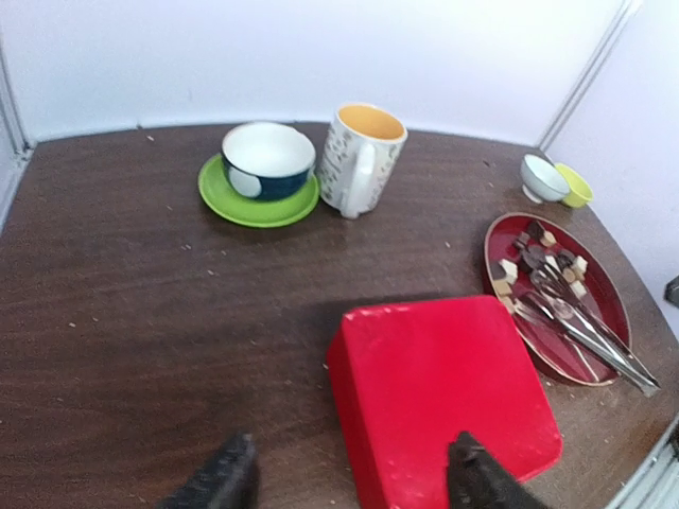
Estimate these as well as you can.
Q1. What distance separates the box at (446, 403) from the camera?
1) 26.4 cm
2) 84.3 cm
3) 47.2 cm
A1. 1)

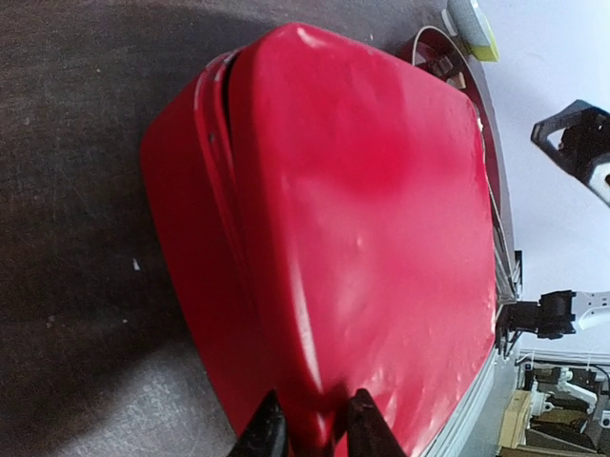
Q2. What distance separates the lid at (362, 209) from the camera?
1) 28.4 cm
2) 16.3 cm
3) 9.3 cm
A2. 3)

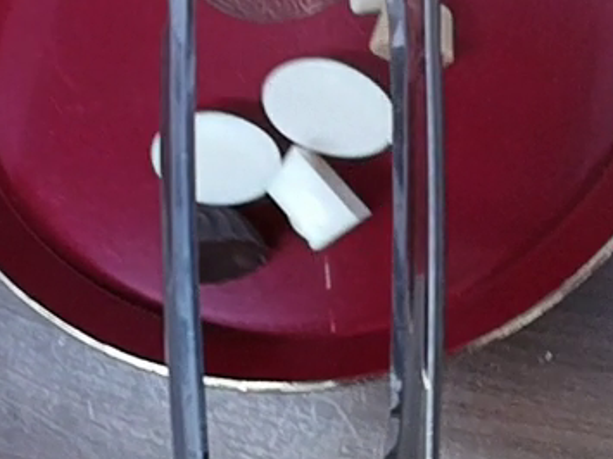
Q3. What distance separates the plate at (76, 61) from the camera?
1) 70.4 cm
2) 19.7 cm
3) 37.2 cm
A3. 2)

